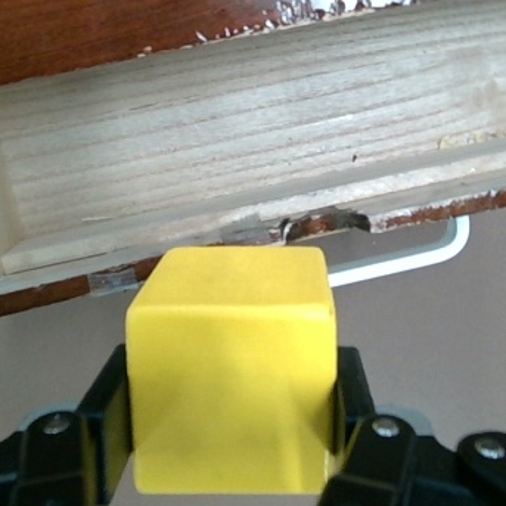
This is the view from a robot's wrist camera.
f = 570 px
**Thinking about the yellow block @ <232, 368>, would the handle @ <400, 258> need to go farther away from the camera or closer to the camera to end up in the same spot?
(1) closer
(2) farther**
1

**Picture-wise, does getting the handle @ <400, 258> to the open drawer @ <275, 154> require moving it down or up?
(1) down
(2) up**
2

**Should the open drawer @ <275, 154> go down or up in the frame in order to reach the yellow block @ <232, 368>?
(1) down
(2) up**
1

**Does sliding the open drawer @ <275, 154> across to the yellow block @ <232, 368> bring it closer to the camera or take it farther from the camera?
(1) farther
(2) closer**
2

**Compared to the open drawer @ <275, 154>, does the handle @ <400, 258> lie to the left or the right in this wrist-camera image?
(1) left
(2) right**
2

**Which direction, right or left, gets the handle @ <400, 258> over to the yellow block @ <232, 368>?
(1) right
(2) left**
2

